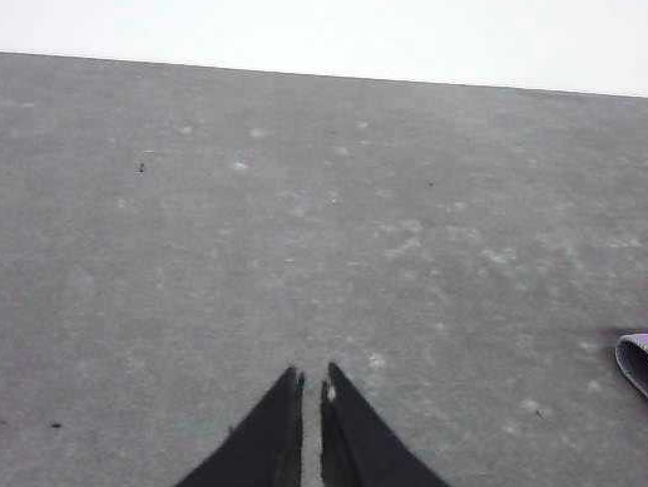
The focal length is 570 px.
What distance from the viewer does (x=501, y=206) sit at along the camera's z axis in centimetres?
46.8

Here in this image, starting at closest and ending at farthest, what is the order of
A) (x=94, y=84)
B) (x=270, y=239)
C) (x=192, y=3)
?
(x=270, y=239)
(x=94, y=84)
(x=192, y=3)

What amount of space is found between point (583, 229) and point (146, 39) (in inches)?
20.37

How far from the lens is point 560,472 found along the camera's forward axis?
0.26 meters

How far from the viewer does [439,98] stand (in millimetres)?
696

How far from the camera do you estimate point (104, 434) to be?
0.24 m

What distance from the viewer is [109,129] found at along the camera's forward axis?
50.6 centimetres

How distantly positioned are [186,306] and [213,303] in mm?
15

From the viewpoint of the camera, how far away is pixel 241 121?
0.56m

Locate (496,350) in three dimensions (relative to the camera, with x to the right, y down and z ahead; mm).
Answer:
(96, 59, 318)

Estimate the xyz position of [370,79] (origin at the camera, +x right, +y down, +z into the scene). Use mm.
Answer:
(59, -210, 733)

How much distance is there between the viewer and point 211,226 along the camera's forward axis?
15.39 inches

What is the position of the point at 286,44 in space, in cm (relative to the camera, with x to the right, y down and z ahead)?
(-4.6, -24.1, 69.4)

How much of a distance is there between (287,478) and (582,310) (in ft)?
1.04

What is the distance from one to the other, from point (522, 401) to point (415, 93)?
48.9cm

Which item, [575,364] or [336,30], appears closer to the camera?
[575,364]

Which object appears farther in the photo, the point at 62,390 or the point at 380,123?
the point at 380,123

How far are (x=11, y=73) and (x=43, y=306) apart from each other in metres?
0.40

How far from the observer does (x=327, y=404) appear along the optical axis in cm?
10.9

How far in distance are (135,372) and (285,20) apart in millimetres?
523

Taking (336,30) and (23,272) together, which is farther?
(336,30)

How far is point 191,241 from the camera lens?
373 mm

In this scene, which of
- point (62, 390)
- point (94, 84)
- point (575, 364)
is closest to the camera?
point (62, 390)
